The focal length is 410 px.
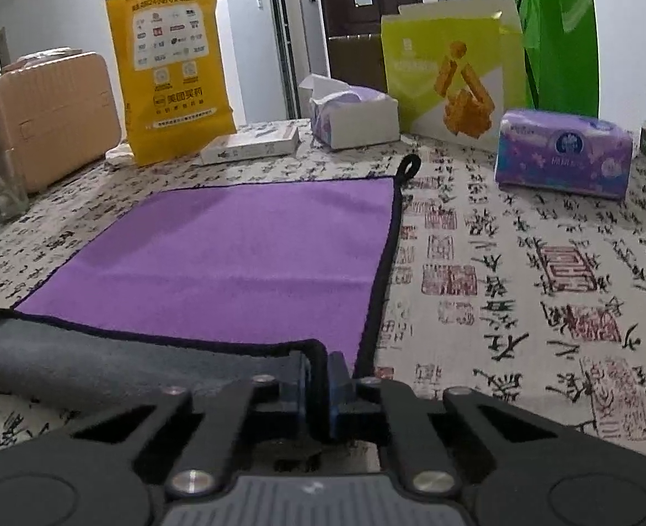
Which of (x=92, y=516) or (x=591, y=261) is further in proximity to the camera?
(x=591, y=261)

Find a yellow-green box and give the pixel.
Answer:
(447,82)

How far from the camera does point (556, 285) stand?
0.220 metres

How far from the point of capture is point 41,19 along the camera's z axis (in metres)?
2.687

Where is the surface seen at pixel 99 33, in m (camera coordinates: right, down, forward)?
(-1.876, -1.928, 2.680)

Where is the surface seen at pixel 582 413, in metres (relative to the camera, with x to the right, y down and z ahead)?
(0.111, 0.064, 0.141)

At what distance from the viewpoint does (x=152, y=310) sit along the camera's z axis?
24.3cm

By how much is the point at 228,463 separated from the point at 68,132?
777 mm

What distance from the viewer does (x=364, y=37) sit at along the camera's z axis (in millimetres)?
1124

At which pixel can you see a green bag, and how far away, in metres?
(557,32), 0.386 metres

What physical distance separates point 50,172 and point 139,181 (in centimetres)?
24.0

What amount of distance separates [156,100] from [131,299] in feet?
1.378

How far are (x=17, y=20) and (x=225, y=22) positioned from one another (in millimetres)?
2524

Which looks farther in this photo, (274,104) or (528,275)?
(274,104)

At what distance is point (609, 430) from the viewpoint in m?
0.130

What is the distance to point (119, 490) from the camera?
49 millimetres

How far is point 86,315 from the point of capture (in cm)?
24.4

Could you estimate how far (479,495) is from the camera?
50 mm
